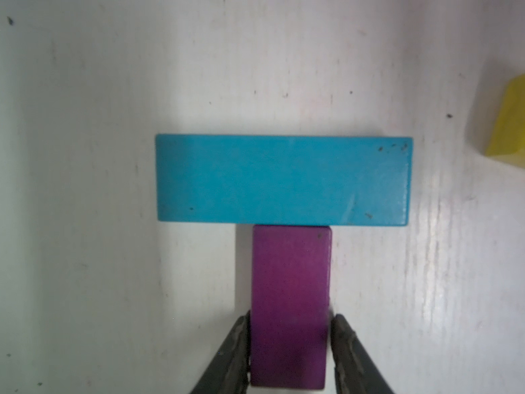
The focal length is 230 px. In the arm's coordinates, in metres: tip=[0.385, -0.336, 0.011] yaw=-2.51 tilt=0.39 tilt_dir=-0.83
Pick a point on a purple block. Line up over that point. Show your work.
Purple block: pixel (289, 279)
Where the gripper would land: (292, 325)
Error right in the picture: about 0.000 m
Error up in the picture: about 0.024 m
Picture right, in the arm's axes = (cos(yaw), sin(yaw)) = (cos(-2.51), sin(-2.51)) = (-0.807, -0.590)
Picture up, in the arm's axes = (-sin(yaw), cos(yaw)) = (0.590, -0.807)
Move = error right * picture right + error up * picture up = 0.000 * (-0.807, -0.590) + 0.024 * (0.590, -0.807) = (0.014, -0.019) m
New position = tip + move = (0.385, -0.336) + (0.014, -0.019) = (0.399, -0.355) m
Length of the move = sqrt(0.014^2 + (-0.019)^2) = 0.024 m
Lined up before the move (within 0.02 m)? 0.024 >= 0.02, so no
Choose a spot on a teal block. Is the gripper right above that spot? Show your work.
Teal block: pixel (283, 179)
Where the gripper would land: (292, 325)
Error right in the picture: about -0.002 m
Error up in the picture: about 0.058 m
Picture right, in the arm's axes = (cos(yaw), sin(yaw)) = (cos(-2.51), sin(-2.51)) = (-0.807, -0.590)
Picture up, in the arm's axes = (-sin(yaw), cos(yaw)) = (0.590, -0.807)
Move = error right * picture right + error up * picture up = -0.002 * (-0.807, -0.590) + 0.058 * (0.590, -0.807) = (0.036, -0.046) m
New position = tip + move = (0.385, -0.336) + (0.036, -0.046) = (0.421, -0.382) m
Length of the move = sqrt(0.036^2 + (-0.046)^2) = 0.058 m
Lined up (within 0.02 m)? 0.058 >= 0.02, so no
